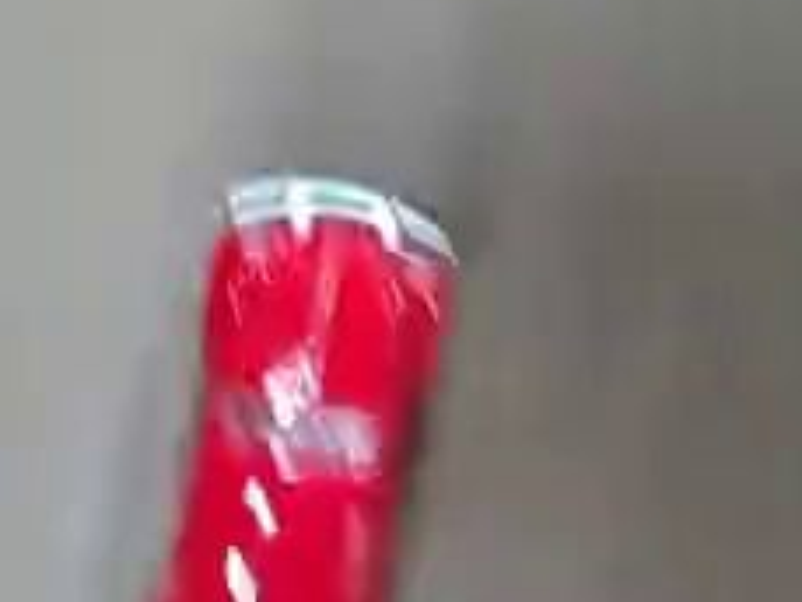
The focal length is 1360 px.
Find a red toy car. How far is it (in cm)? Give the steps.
Location: (330, 274)
Endpoints: (187, 474), (393, 514)
Apparent size = sqrt((393 - 187)^2 + (514 - 474)^2) = 210 px
Real size ≈ 3.7 cm
Depth = focal length * real size / apparent size = 1360 * 3.7 / 210 = 24.0 cm
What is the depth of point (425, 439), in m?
0.26
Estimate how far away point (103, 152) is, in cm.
26.1
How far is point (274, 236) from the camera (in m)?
0.23
